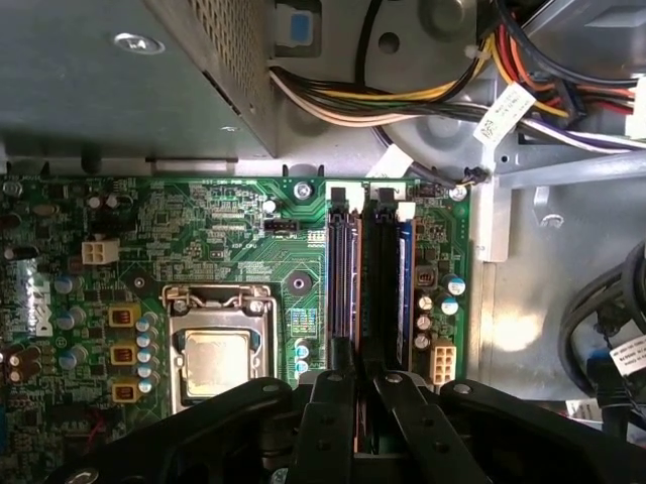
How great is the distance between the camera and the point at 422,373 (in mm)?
184

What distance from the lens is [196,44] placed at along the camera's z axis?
62 millimetres

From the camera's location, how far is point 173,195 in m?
0.184

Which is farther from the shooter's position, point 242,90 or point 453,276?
point 453,276

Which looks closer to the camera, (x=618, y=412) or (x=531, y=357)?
(x=618, y=412)

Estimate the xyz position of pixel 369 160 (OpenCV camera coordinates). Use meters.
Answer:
(0.022, -0.041, 0.192)

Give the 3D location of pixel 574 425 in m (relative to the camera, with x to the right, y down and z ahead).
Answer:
(0.057, 0.041, 0.090)

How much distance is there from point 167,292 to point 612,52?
0.691 ft

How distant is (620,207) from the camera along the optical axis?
0.206m

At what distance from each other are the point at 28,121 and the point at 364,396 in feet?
0.417

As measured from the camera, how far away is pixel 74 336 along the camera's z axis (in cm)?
18.9

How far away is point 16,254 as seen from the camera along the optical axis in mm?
176

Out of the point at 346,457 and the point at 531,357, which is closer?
the point at 346,457

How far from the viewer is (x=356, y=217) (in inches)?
6.26

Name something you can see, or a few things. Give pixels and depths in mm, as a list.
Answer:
- power supply box (112, 71): 66 mm
- silver processor (217, 364): 187 mm

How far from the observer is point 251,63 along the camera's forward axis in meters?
0.118

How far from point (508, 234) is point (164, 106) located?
166 mm

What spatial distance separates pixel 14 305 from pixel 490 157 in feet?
0.779
